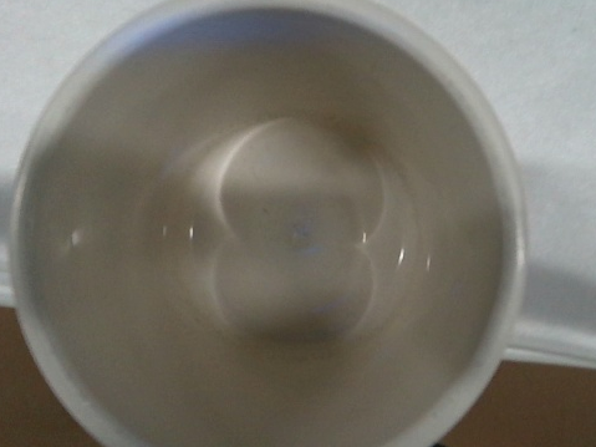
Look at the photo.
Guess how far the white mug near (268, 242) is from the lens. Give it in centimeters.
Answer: 15.8
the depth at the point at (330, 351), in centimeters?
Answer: 15.1
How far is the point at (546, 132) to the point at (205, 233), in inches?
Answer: 6.2
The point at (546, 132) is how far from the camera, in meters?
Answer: 0.210
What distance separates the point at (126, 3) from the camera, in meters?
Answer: 0.227
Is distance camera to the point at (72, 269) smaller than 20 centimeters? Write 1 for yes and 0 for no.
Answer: 1
